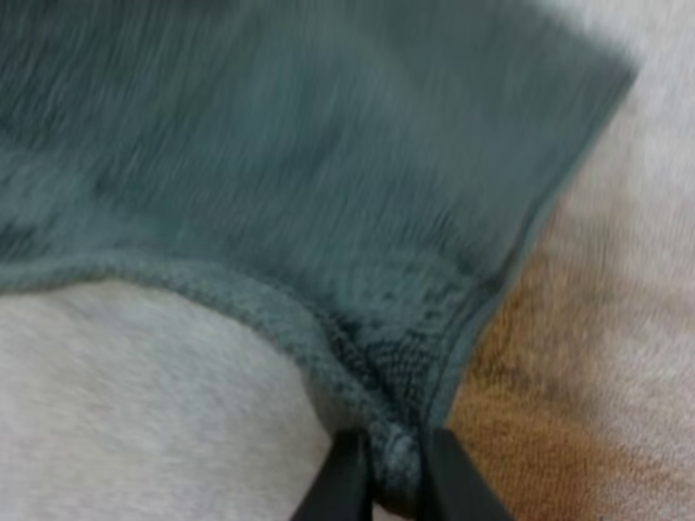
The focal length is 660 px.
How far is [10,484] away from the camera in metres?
0.267

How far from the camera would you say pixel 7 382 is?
27.3 centimetres
